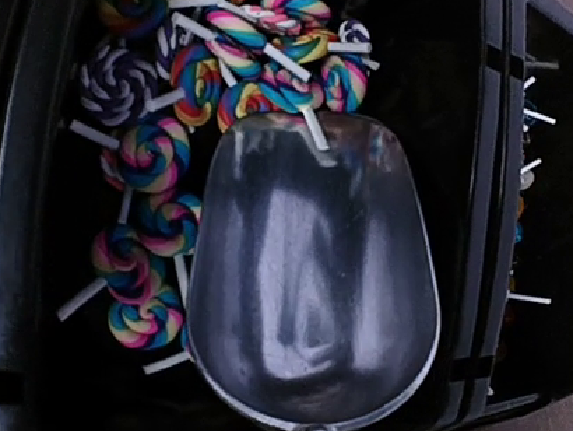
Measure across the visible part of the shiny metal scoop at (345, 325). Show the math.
Real size ≈ 5.9 cm
Endpoints: (187, 325), (439, 325)
Size in pixels = 439 - 187 = 252 px
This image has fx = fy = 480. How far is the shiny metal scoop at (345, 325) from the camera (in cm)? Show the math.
Depth = focal length · real size / size in pixels = 480 · 5.9 / 252 = 11.2 cm
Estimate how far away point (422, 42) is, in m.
0.153
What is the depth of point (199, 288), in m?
0.106
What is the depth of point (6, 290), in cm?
7.3
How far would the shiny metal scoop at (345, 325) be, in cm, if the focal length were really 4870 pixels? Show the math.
Depth = focal length · real size / size in pixels = 4870 · 5.9 / 252 = 114.0 cm
